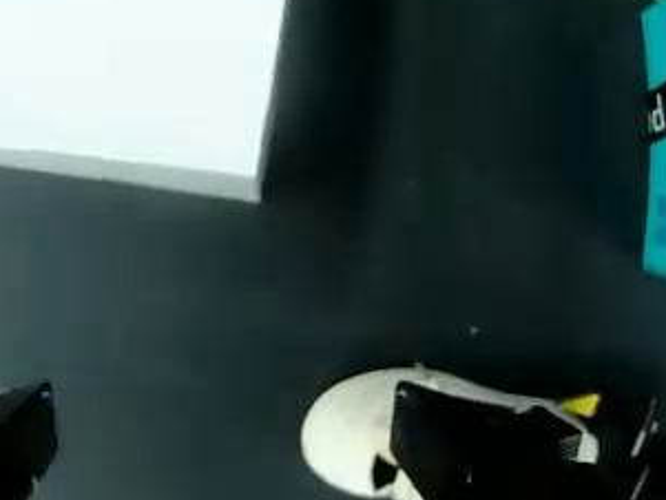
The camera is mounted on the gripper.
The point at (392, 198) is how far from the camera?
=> approx. 0.362m
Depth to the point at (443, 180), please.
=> approx. 0.368m
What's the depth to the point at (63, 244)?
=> approx. 0.323m
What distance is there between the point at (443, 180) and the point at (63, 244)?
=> approx. 0.308m
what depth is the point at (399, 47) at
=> approx. 0.361m
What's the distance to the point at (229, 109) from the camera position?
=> approx. 0.339m
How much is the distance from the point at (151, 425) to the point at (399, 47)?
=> approx. 0.369m
